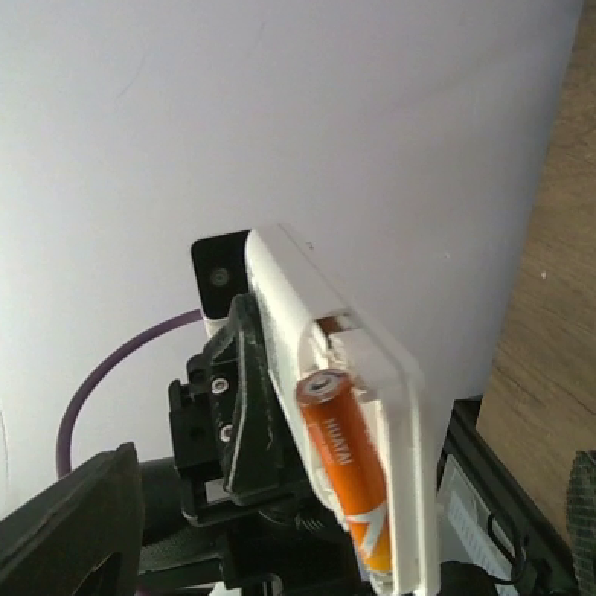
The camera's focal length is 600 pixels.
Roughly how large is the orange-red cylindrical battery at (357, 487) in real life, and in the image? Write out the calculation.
Actual span ≈ 4.2 cm
Opposite edges: (318, 372), (386, 573)
Apparent span = √((386 − 318)² + (573 − 372)²) = 212 px
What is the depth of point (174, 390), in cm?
26.3
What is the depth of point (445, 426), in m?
0.766
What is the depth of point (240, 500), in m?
0.224
